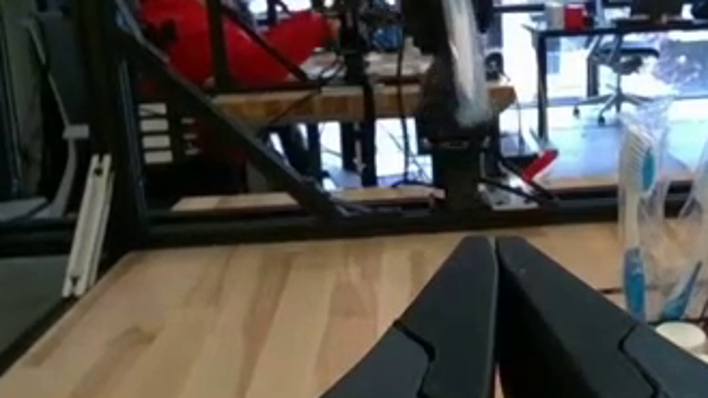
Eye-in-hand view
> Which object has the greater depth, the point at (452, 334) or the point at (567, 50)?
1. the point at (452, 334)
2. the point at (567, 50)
2.
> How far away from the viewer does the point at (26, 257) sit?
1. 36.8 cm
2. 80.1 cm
2.
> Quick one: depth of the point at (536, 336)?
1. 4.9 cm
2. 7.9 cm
2.
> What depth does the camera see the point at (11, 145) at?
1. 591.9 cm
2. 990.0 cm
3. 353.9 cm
3.
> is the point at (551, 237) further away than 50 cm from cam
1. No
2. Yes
2.
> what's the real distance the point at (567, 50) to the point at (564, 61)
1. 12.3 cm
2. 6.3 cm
2.
